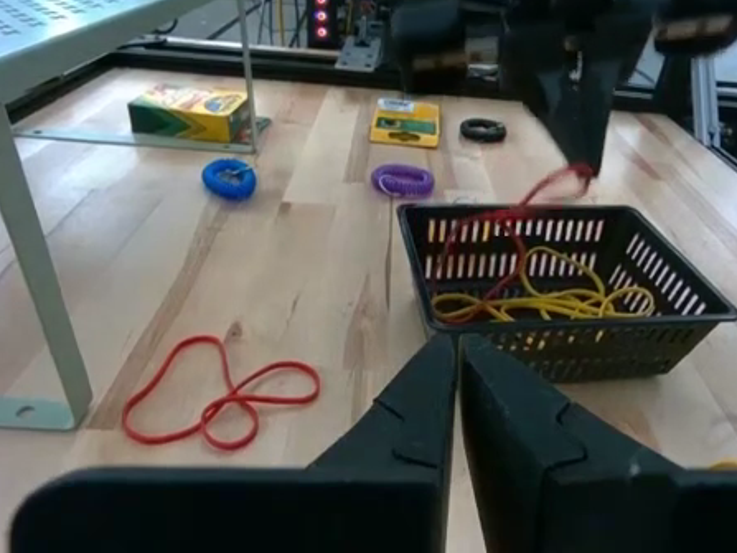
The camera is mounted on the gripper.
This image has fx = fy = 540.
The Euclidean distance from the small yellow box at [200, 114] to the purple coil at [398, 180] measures 20.4 cm.
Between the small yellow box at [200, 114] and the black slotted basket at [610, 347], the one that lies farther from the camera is the small yellow box.
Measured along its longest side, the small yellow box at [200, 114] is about 11.2 cm.
